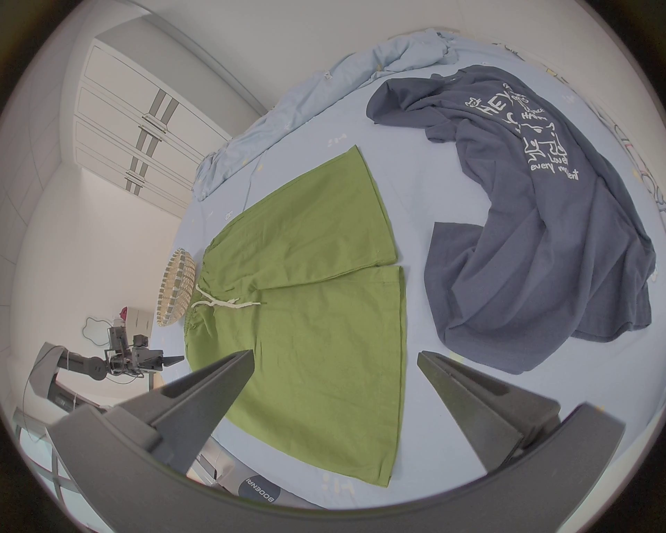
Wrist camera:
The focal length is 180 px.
Need depth of pixel (186,252) from the camera.
[a] 49.1 cm
[b] 11.2 cm
[c] 23.4 cm
a
Check if pixel (201,207) is closer to camera than pixel (435,117).
[a] No
[b] Yes
a
I'd like the distance from the camera to pixel (188,202).
[a] 155.6 cm
[b] 70.2 cm
[c] 104.5 cm
a
Let me know the depth of pixel (472,327).
[a] 13.9 cm
[b] 22.8 cm
[c] 37.3 cm
[d] 8.5 cm
a
From the camera, how far is pixel (332,284)?
[a] 34.0 cm
[b] 11.9 cm
[c] 16.9 cm
[d] 23.9 cm
d
Work out how far pixel (422,269) is from the camera's viewpoint.
[a] 27.4 cm
[b] 19.4 cm
[c] 38.7 cm
[d] 54.7 cm
b
